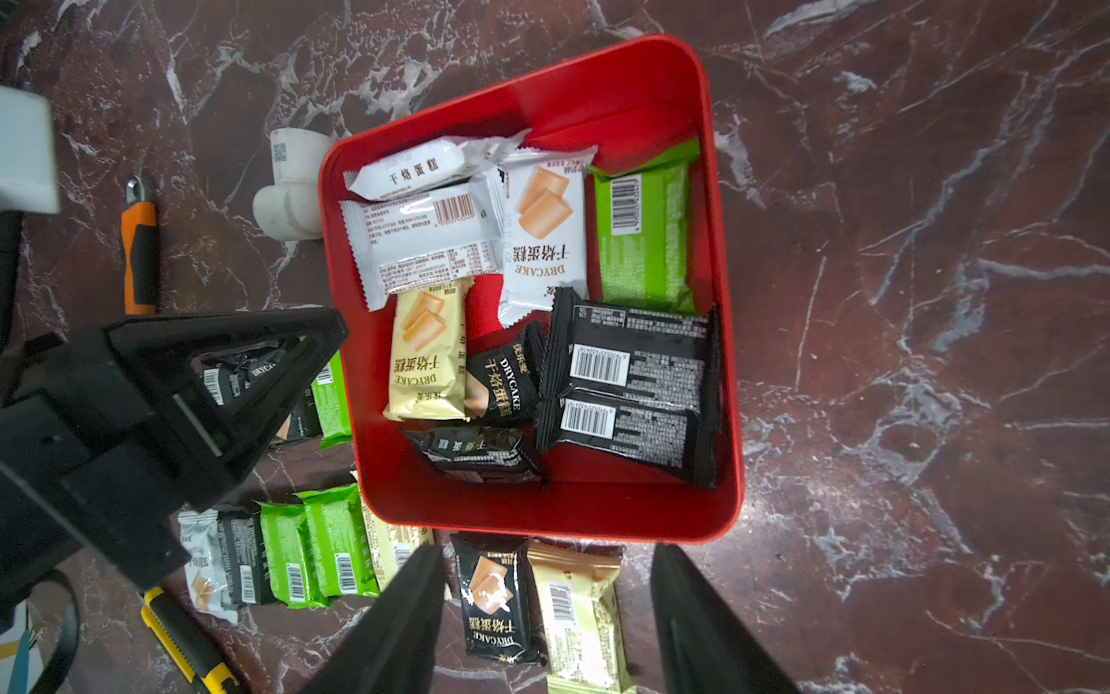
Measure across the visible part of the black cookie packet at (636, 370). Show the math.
Physical span ≈ 6.8 cm
Edges: (624, 456), (646, 311)
Span in pixels = √((646 - 624)² + (456 - 311)²) = 147 px
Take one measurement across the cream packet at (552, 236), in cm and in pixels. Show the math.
Physical span ≈ 4.6 cm
Edges: (502, 236), (585, 236)
Span in pixels = 585 - 502 = 83 px
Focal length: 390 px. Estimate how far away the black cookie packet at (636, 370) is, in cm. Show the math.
Distance = focal length × physical span / span in pixels = 390 × 6.8 / 147 = 18.0 cm
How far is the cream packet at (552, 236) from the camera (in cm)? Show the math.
Distance = focal length × physical span / span in pixels = 390 × 4.6 / 83 = 21.6 cm
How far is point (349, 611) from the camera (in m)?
0.297
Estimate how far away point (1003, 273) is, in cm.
16.3
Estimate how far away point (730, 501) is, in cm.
15.8
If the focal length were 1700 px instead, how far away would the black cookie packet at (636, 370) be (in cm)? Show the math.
Distance = focal length × physical span / span in pixels = 1700 × 6.8 / 147 = 78.6 cm
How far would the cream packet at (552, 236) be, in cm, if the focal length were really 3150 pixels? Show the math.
Distance = focal length × physical span / span in pixels = 3150 × 4.6 / 83 = 174.6 cm
